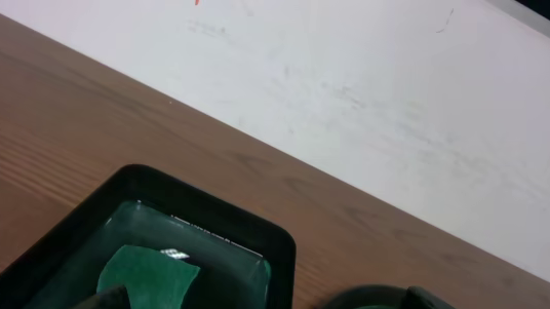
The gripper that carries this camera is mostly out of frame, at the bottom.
- Along the gripper's pointing direction, would the green sponge seen at (155, 276) lie beyond a 3.7 inches advance? (Y/N)
= Y
- If you want to line up with the green sponge seen at (155, 276), is it a left or a right move?
= left
